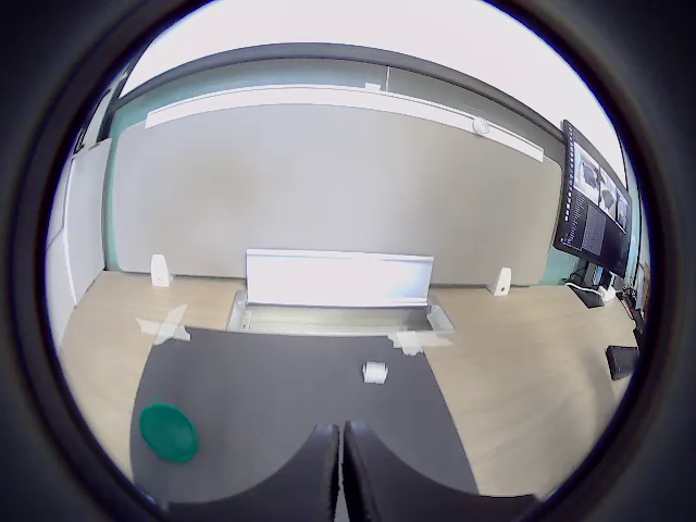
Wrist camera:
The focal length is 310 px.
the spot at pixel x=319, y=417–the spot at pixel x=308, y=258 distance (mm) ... 263
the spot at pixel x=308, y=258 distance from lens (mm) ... 486
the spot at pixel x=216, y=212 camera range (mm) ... 448
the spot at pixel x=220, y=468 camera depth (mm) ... 197
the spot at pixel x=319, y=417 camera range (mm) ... 295
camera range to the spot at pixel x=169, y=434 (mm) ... 208
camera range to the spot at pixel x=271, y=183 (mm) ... 441
